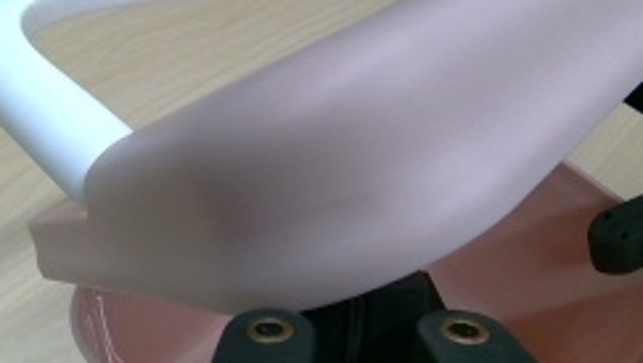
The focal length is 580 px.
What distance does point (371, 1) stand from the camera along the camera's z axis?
57.0 centimetres

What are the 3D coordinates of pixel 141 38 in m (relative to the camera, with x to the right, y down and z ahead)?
(-0.148, -0.117, 0.467)

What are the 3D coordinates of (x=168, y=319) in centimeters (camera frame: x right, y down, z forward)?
(-7.7, 6.9, 27.9)

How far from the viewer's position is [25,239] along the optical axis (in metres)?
0.328

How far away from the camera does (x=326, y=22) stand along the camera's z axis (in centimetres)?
53.3

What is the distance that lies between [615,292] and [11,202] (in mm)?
340

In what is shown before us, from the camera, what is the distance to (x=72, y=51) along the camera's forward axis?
440 millimetres

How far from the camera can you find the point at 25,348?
0.944 ft

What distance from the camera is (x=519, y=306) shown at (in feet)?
1.088

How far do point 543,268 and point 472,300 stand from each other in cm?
5.9

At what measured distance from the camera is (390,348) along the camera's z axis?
0.080 metres

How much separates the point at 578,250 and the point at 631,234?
58mm

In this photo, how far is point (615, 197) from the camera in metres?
0.267

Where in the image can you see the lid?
[411, 120]
